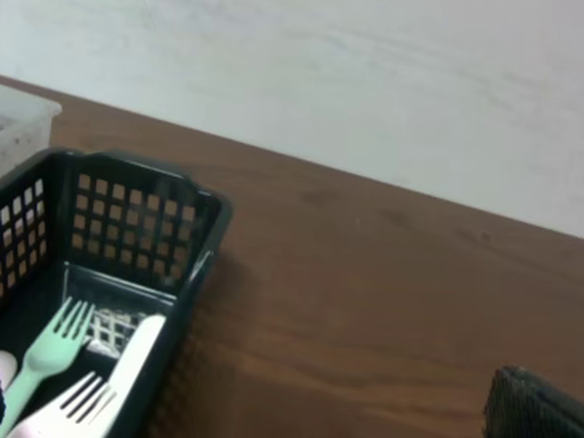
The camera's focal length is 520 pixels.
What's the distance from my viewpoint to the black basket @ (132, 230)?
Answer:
340 millimeters
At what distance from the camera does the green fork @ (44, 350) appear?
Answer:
279 millimeters
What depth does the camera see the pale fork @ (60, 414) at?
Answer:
251 millimeters
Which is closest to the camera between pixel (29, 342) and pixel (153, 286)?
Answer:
pixel (29, 342)
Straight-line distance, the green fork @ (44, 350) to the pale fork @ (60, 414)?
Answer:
43 millimeters
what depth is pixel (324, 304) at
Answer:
401 millimeters
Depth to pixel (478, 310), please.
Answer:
449 millimeters
